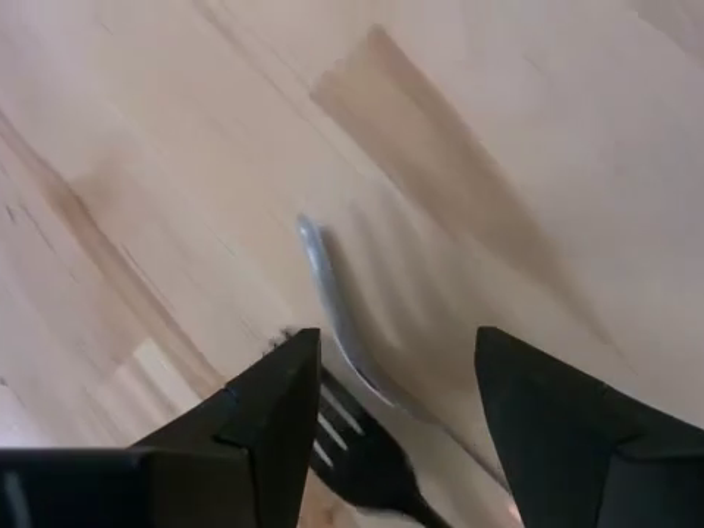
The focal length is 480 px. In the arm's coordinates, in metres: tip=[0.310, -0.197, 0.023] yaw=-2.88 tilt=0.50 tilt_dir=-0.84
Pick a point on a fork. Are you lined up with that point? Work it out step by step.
Fork: pixel (361, 464)
Going straight down, the gripper lands at: (421, 341)
Error right in the image ≈ -0.018 m
Error up in the image ≈ -0.038 m
Image right, in the arm's axes = (cos(yaw), sin(yaw)) = (cos(-2.88), sin(-2.88)) = (-0.966, -0.259)
Image up, in the arm's axes = (-sin(yaw), cos(yaw)) = (0.259, -0.966)
Move = error right × image right + error up × image up = -0.018 × (-0.966, -0.259) + (-0.038) × (0.259, -0.966) = (0.008, 0.041) m
Target = tip + move = (0.310, -0.197) + (0.008, 0.041) = (0.318, -0.156) m
Distance to move = √(0.008² + 0.041²) = 0.042 m
Lined up (within 0.02 m)? 0.042 ≥ 0.02, so no
